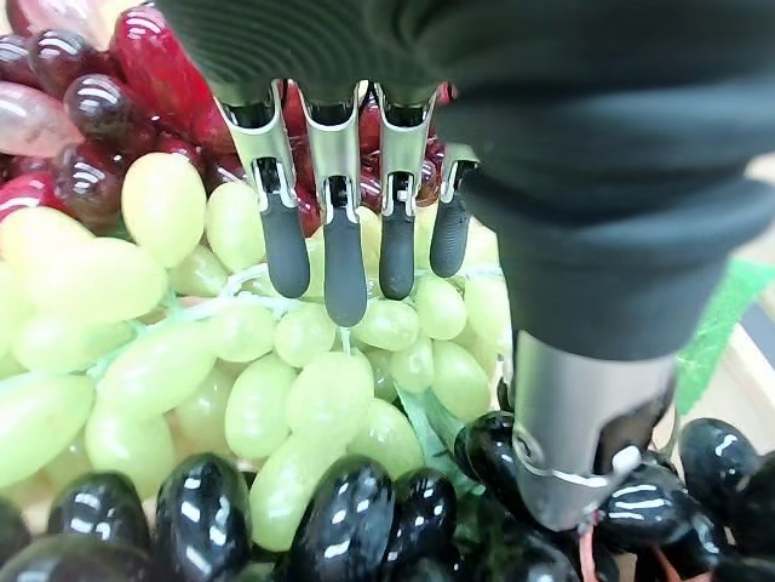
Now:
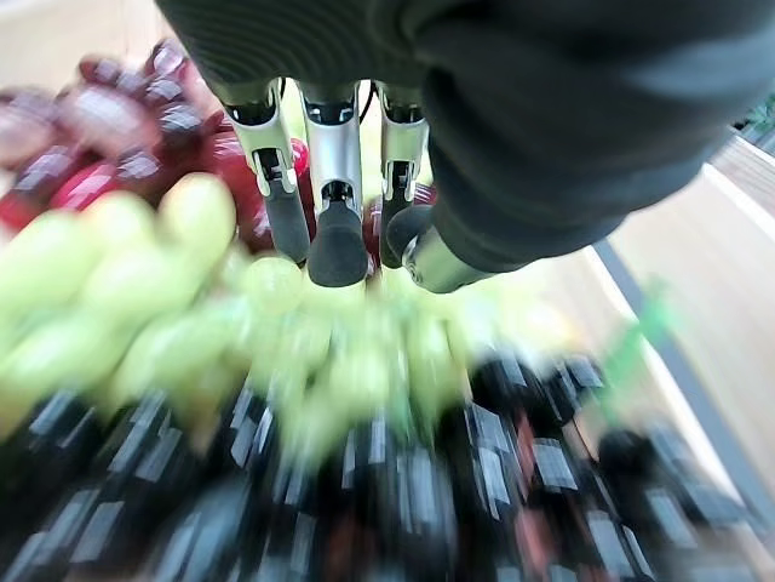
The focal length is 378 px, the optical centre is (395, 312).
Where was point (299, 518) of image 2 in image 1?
out of view
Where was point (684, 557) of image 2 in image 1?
out of view
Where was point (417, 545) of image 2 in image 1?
out of view
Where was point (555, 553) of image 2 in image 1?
out of view
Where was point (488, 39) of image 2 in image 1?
on the gripper
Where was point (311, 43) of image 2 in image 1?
on the gripper
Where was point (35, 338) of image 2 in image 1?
out of view
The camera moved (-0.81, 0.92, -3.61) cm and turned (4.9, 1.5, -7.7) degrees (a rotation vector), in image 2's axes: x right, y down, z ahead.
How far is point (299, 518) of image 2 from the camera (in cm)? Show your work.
Match in image 1: out of view, so can't triangulate
Depth by eye ≈ 9.5 cm
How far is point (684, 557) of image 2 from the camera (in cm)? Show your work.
Match in image 1: out of view, so can't triangulate
Depth by eye ≈ 9.3 cm
